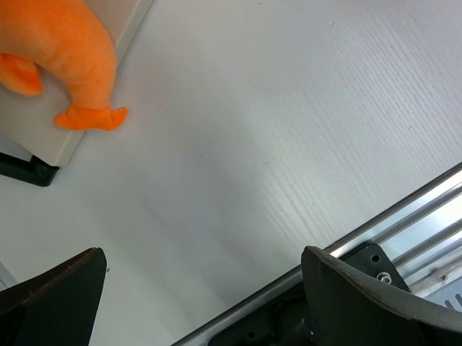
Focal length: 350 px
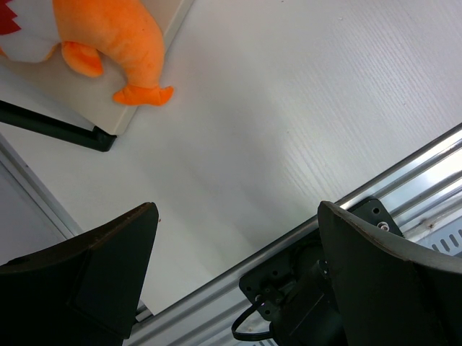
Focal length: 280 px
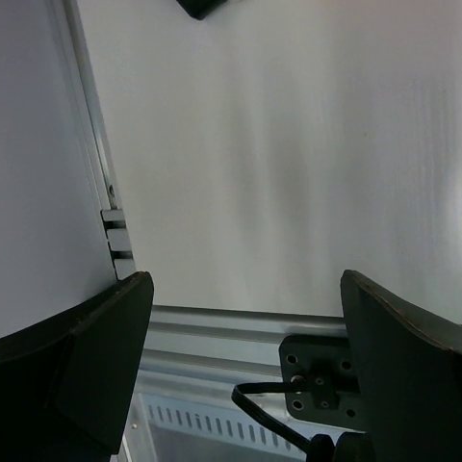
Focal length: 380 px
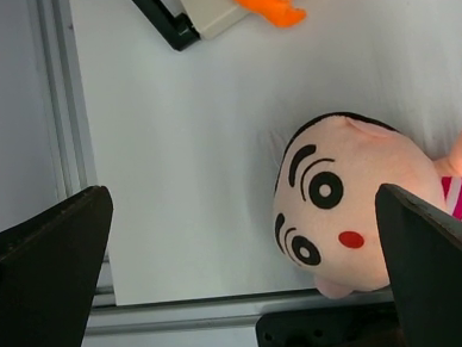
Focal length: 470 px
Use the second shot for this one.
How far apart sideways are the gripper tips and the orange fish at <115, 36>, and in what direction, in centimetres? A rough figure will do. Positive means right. -10
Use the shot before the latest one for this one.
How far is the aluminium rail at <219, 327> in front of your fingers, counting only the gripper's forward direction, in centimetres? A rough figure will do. 6
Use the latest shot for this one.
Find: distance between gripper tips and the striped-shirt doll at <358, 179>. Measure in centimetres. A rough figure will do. 14
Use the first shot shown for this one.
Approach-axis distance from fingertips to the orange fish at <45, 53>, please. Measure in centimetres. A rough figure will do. 16
